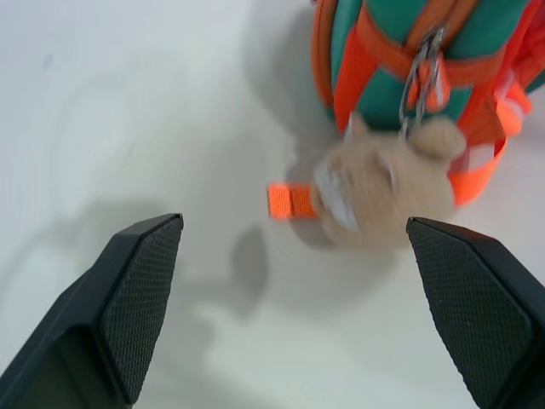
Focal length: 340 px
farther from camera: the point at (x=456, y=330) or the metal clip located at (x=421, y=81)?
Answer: The metal clip located at (x=421, y=81)
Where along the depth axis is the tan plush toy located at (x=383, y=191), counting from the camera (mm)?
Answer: 138 mm
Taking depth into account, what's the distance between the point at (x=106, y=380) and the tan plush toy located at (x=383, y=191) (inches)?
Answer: 4.5 in
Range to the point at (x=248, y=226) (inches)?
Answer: 8.2 in
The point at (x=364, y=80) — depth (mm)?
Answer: 154 mm
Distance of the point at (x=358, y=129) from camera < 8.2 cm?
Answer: No
